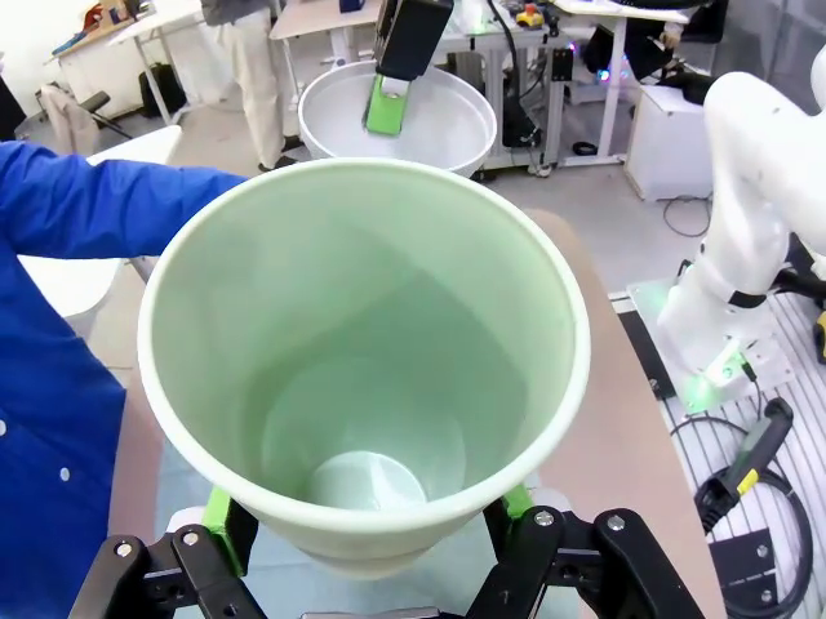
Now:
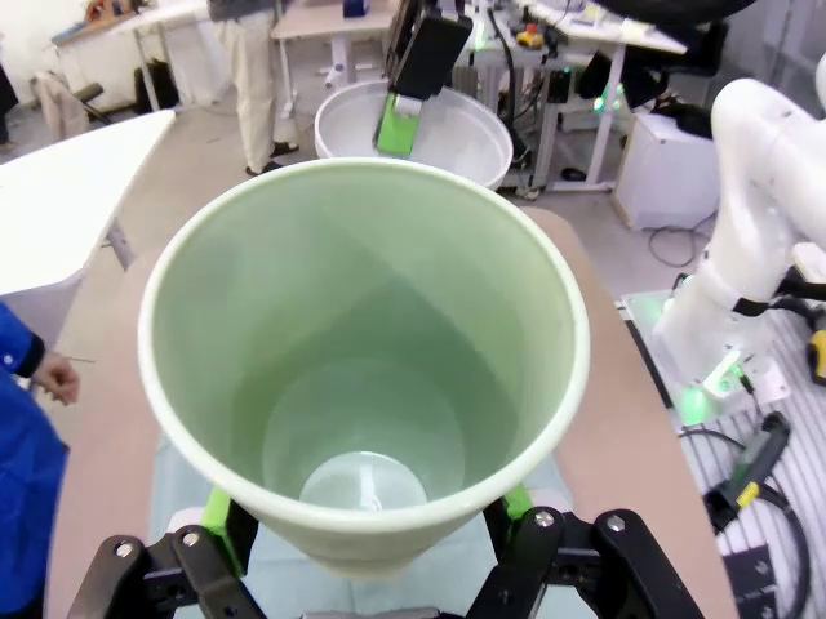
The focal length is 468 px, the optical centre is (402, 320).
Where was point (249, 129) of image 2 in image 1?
[257, 126]
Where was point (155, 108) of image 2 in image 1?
[163, 112]
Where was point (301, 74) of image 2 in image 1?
[305, 64]
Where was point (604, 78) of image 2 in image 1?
[608, 52]
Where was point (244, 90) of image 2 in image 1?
[248, 89]
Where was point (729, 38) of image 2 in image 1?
[732, 1]
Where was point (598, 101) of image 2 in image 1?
[603, 73]
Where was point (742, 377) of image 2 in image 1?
[744, 364]
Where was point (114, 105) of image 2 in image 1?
[121, 110]
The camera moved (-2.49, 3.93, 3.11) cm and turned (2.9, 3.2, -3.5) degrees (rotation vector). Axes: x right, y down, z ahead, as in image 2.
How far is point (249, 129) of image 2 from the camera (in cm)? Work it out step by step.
In image 1: (257, 126)
Lens distortion: too large to triangulate
Depth by eye: about 205.7 cm
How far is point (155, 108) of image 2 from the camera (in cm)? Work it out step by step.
In image 1: (163, 112)
Lens distortion: too large to triangulate
Depth by eye: about 276.2 cm
